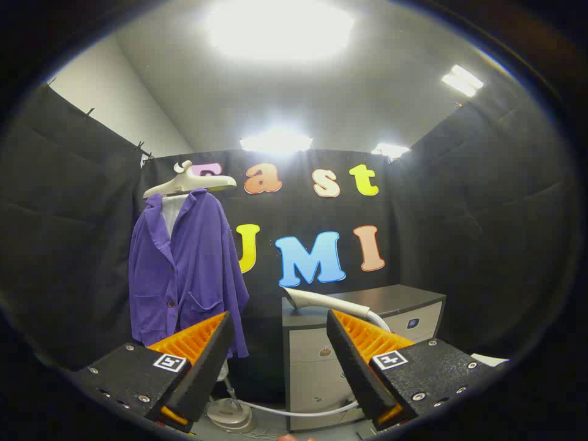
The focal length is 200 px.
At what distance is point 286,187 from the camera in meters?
1.157

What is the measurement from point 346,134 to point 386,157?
5.597 ft

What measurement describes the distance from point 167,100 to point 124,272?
2.428 metres

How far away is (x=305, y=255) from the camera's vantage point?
1.022 m

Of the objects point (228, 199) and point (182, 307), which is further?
point (228, 199)

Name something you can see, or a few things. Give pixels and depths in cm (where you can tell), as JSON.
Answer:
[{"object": "thin stand pole", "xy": [228, 384]}, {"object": "purple jacket", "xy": [185, 272], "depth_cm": 46.2}, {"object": "low cabinet", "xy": [313, 376], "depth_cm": 38.8}, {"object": "cream hanger", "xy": [190, 182]}]

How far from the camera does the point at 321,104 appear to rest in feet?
7.190

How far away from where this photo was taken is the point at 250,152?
4.022ft

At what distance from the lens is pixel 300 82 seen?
5.925 feet

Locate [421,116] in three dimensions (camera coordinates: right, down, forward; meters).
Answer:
(1.949, -1.794, 2.141)

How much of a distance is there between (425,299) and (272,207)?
2.919 ft

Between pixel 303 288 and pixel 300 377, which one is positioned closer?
pixel 300 377

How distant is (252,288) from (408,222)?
41.18 inches

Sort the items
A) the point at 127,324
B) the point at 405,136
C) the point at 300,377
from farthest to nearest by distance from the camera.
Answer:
the point at 405,136
the point at 127,324
the point at 300,377

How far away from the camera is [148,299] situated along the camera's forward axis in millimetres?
439

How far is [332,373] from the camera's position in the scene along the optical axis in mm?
394

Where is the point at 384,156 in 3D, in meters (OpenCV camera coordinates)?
(0.718, -0.580, 1.399)

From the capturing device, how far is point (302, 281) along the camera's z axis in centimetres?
97.0
